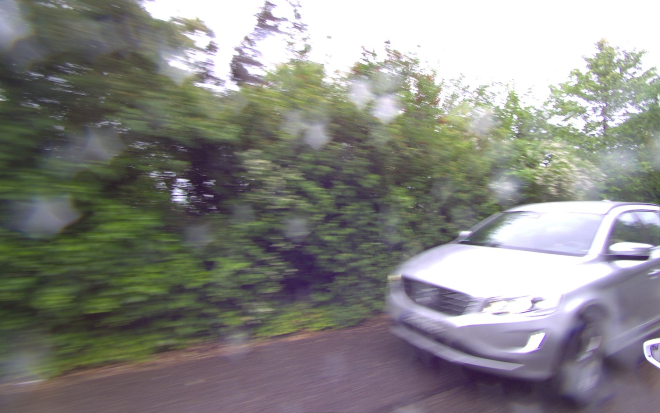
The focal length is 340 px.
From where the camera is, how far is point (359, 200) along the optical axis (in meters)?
5.08

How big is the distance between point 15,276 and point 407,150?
16.5 ft

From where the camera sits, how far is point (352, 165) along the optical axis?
4.74m

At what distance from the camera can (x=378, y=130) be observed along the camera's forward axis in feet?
14.8

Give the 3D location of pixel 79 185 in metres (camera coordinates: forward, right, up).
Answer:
(3.32, -2.48, 0.22)

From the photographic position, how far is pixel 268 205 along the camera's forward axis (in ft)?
13.8

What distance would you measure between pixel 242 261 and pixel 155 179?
1.32m

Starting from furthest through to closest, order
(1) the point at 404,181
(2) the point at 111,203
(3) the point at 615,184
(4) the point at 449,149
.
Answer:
(3) the point at 615,184 → (4) the point at 449,149 → (1) the point at 404,181 → (2) the point at 111,203

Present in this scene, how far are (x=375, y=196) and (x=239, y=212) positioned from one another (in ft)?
6.91

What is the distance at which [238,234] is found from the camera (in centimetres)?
423

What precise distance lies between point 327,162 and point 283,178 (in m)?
0.72

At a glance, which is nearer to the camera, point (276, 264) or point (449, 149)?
point (276, 264)

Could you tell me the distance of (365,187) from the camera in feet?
15.6

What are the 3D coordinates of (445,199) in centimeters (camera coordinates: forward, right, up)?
(573, 191, 16)

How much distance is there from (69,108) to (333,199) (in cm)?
308

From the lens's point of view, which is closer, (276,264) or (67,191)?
(67,191)

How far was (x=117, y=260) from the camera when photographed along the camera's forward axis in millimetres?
3267

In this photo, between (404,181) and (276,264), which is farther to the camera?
(404,181)

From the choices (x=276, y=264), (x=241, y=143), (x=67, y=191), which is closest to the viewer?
(x=67, y=191)

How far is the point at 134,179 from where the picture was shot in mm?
3791

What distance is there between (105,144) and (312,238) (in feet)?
8.31

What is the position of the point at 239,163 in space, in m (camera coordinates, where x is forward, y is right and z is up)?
(4.28, -1.18, 0.56)

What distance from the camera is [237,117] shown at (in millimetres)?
4413
